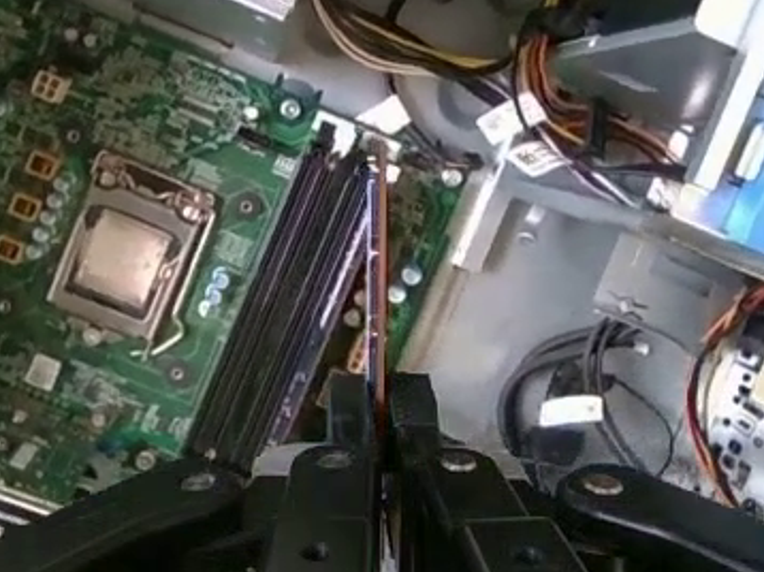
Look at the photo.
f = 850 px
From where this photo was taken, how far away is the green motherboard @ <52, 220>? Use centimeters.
Approximately 33.5 centimeters.
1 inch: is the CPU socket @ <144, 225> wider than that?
yes
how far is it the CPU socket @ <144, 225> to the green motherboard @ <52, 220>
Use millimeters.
It comes to 36 millimeters.
